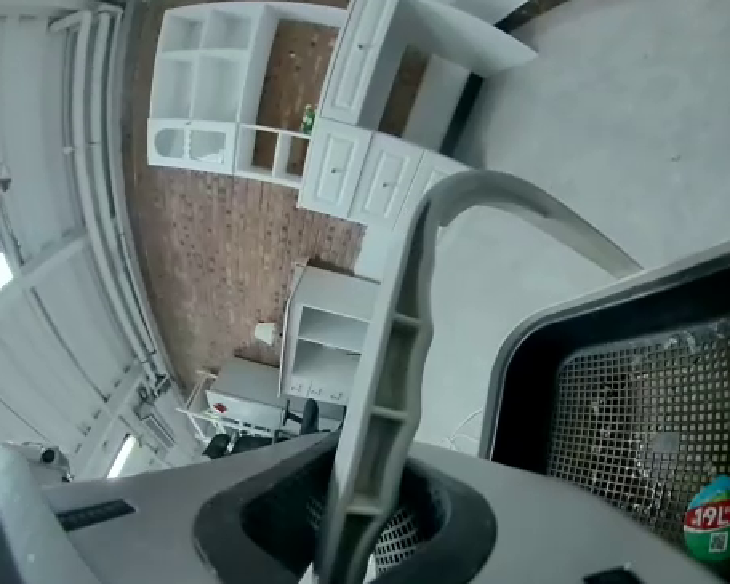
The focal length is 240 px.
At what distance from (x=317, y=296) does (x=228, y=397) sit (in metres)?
1.58

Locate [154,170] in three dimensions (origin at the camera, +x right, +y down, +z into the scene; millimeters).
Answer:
(-1627, -1005, 1442)

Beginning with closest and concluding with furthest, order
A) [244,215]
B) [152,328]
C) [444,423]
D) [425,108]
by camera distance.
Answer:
1. [444,423]
2. [425,108]
3. [244,215]
4. [152,328]

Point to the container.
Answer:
(532, 392)

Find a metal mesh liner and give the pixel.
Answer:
(658, 392)

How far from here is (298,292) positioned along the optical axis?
5.002 feet

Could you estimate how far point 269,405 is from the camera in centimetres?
218.1

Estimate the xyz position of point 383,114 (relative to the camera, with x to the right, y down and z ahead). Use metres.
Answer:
(0.117, -1.074, 1.309)

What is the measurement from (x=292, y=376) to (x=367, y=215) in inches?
58.63

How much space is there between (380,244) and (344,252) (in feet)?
0.93

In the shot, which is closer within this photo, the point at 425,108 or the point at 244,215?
the point at 425,108

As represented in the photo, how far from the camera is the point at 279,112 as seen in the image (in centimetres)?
131.3

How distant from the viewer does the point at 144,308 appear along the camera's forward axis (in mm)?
2043

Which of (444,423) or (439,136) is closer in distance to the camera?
(444,423)

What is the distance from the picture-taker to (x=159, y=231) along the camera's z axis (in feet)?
5.65

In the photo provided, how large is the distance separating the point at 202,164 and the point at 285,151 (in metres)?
0.51

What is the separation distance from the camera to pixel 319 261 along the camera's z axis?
191.4 cm

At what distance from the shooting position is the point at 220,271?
77.21 inches

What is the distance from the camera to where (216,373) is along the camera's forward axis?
2789 millimetres
